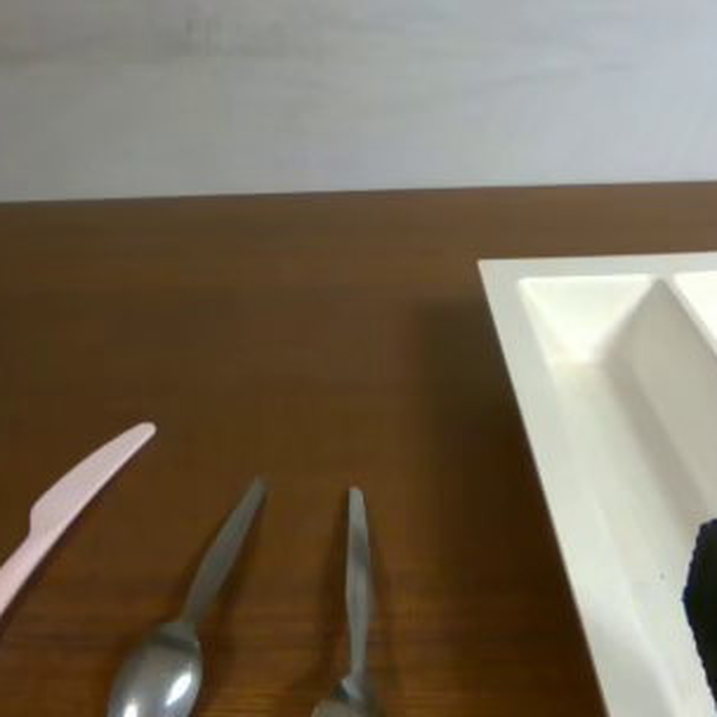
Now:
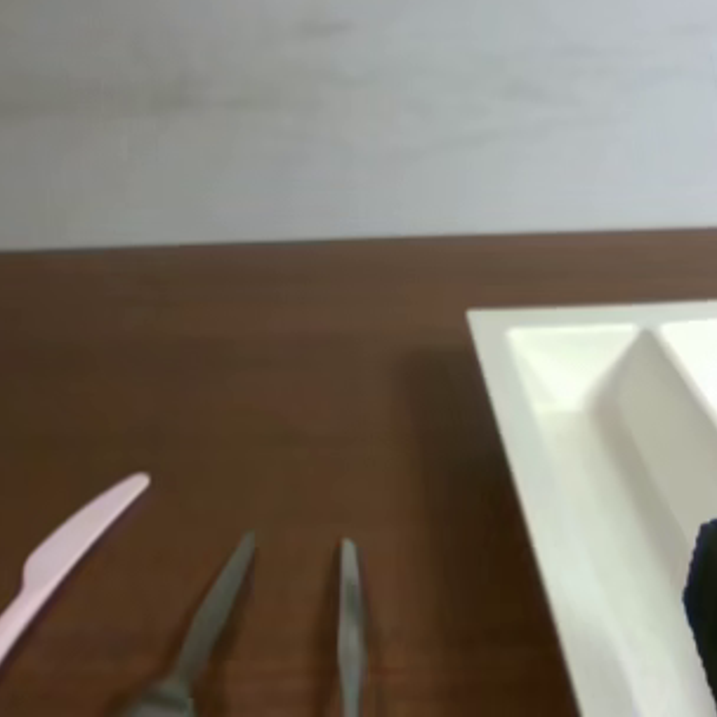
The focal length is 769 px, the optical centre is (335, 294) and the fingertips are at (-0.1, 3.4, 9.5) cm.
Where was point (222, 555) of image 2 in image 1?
[229, 502]
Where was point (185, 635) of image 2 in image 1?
[191, 581]
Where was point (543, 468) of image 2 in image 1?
[555, 419]
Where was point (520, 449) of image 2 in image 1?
[531, 400]
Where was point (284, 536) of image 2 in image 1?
[292, 483]
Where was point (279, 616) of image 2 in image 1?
[287, 561]
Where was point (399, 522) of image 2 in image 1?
[408, 471]
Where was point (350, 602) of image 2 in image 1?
[357, 549]
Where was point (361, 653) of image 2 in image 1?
[369, 598]
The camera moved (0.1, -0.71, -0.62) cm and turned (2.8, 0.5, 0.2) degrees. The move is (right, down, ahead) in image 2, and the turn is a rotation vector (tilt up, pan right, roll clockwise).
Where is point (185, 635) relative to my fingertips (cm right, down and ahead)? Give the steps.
In image 1: (191, 581)
Lens distortion: small
Corrected for the turn = (191, 581) rotated by (-2.8, -0.5, -0.2) degrees = (182, 626)
Parallax in y = 626 − 635 = -9 px, too small to triangulate
Depth by eye ≈ 30.0 cm
Right of the camera = (x − centre x) × depth / focal length = (185 − 335) × 30.0 / 769 = -5.9 cm
Down from the camera = (y − centre y) × depth / focal length = (635 − 294) × 30.0 / 769 = 13.3 cm
Offset = (right, down, depth) − fingertips = (-5.9, 13.3, 30.0) − (-0.1, 3.4, 9.5) = (-5.8, 9.9, 20.5) cm
Would closing now pinch that exact spot? no
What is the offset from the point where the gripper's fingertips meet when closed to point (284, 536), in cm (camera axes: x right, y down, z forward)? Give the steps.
In image 1: (292, 483)
Lens distortion: small
Corrected for the turn = (292, 483) rotated by (-2.8, -0.5, -0.2) degrees = (285, 524)
Parallax in y = 524 − 536 = -12 px
Pixels from centre = 524 − 294 = 230 px
Depth = (focal length × move down − pixels from centre × move ahead) / parallax = (769 × (-0.71) − 230 × (-0.62)) / (-12) = (-545.99 − (-142.6)) / (-12) = -403.39 / (-12) = 33.6 cm
Right of the camera = (x − centre x) × depth / focal length = (284 − 335) × 33.6 / 769 = -2.2 cm
Down from the camera = (y − centre y) × depth / focal length = (536 − 294) × 33.6 / 769 = 10.6 cm
Offset = (right, down, depth) − fingertips = (-2.2, 10.6, 33.6) − (-0.1, 3.4, 9.5) = (-2.1, 7.2, 24.1) cm
Would closing now pinch that exact spot? no
